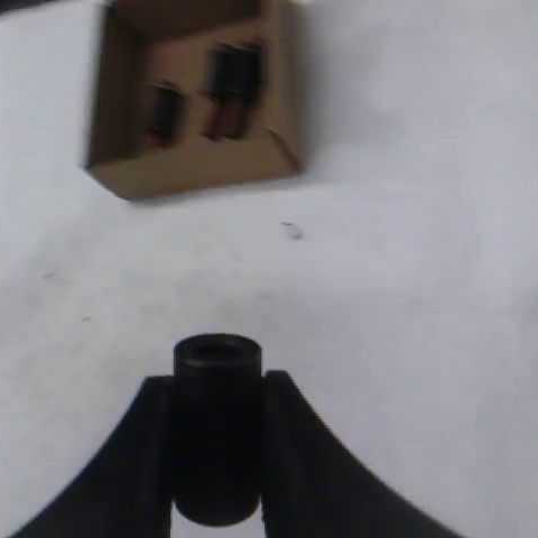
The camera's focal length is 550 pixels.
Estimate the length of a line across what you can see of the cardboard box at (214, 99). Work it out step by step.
Physical size ≈ 15.3 cm
Opposite edges: (94, 99), (291, 99)
Size in pixels = 291 − 94 = 197 px
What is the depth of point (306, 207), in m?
0.38
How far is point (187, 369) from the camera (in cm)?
10.0
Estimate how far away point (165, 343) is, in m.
0.41
